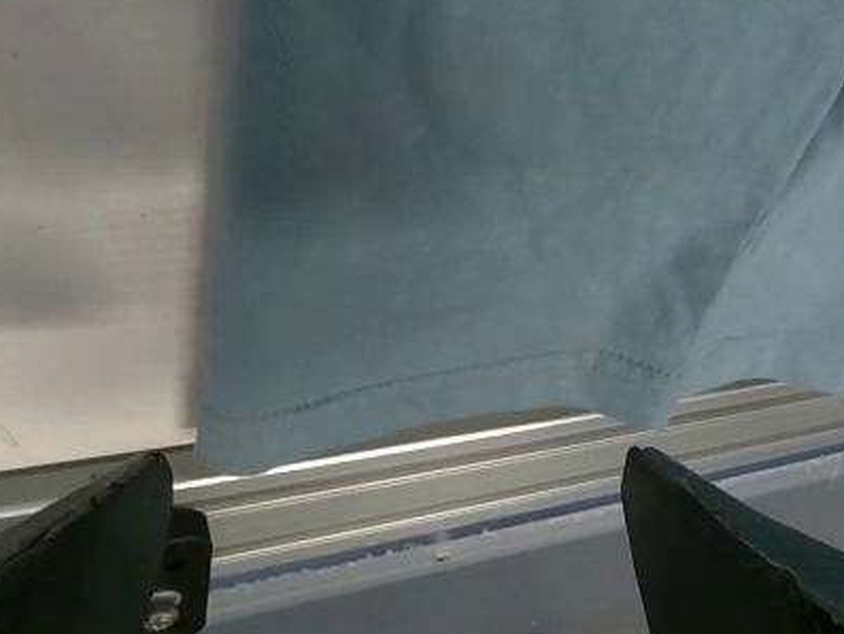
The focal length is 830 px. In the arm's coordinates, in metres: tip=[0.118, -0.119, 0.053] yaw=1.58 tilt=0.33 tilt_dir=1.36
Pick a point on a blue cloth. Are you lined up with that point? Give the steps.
Blue cloth: at (634, 105)
Spot straight below the gripper: (344, 297)
Error right in the picture ≈ 0.061 m
Error up in the picture ≈ 0.032 m
Picture right, in the arm's axes = (cos(yaw), sin(yaw)) = (cos(1.58), sin(1.58)) = (-0.009, 1.000)
Picture up, in the arm's axes = (-sin(yaw), cos(yaw)) = (-1.000, -0.009)
Move = error right × picture right + error up × picture up = 0.061 × (-0.009, 1.000) + 0.032 × (-1.000, -0.009) = (-0.033, 0.061) m
New position = tip + move = (0.118, -0.119) + (-0.033, 0.061) = (0.085, -0.058) m
Distance to move = √((-0.033)² + 0.061²) = 0.069 m
Lined up (within 0.02 m)? 0.069 ≥ 0.02, so no
